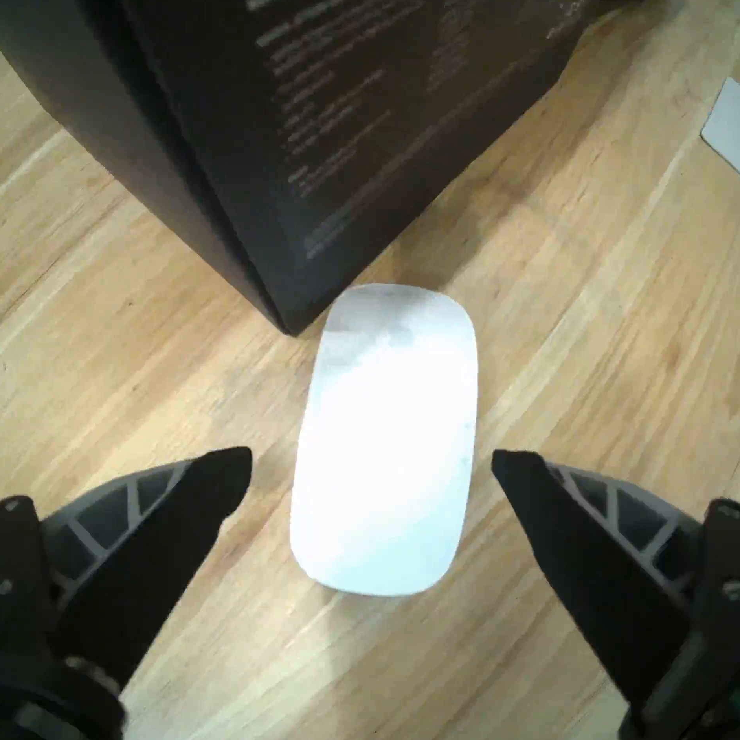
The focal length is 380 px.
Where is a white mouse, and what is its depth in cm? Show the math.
Position in the image: (384, 461)
Endpoints: (366, 594), (408, 286)
Span in the image = sqrt((408 - 366)^2 + (594 - 286)^2) = 311 px
Physical span ≈ 11.1 cm
Distance = focal length * physical span / span in the image = 380 * 11.1 / 311 = 13.6 cm
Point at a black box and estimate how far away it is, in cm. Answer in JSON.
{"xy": [286, 115], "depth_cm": 6.2}
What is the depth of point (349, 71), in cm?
6.6
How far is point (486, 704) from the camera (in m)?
0.117
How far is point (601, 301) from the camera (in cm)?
15.9
